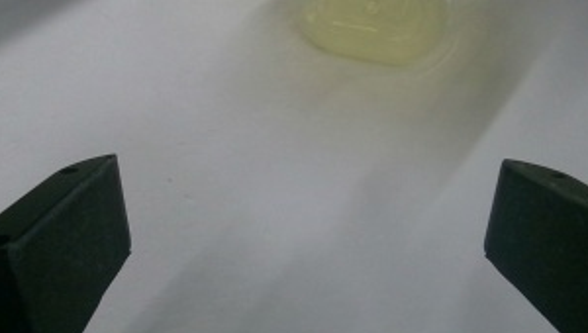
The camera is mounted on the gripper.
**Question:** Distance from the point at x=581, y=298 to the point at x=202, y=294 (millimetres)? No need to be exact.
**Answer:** Somewhere around 93 mm.

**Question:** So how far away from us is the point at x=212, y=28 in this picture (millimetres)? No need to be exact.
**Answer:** That's 183 mm.

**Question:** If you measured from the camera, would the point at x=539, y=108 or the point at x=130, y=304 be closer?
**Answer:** It's the point at x=130, y=304.

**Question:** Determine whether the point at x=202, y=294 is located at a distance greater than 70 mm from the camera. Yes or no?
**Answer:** yes

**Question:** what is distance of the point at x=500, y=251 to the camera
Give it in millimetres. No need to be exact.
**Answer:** The camera is 89 mm from the point at x=500, y=251.

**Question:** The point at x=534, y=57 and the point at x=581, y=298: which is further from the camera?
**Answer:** The point at x=534, y=57 is more distant.

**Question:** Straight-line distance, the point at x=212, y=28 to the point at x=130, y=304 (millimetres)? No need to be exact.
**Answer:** About 118 mm.

